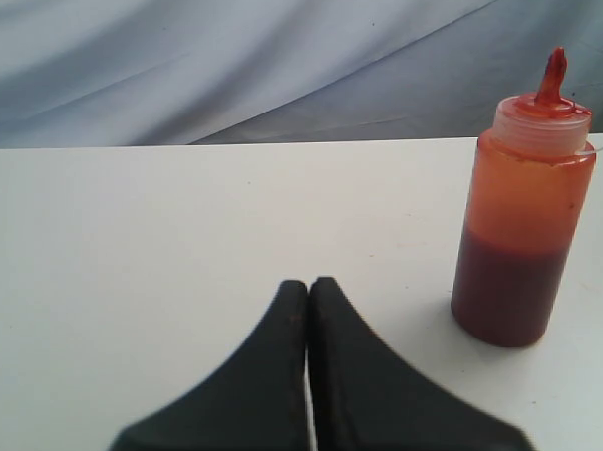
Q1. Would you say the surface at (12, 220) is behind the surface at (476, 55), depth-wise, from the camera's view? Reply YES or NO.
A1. NO

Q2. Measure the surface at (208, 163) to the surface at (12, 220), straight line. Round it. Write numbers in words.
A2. nine inches

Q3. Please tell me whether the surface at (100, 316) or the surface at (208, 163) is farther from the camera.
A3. the surface at (208, 163)

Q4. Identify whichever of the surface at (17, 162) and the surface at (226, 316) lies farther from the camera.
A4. the surface at (17, 162)

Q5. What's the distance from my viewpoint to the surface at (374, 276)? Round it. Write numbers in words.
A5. seventeen inches

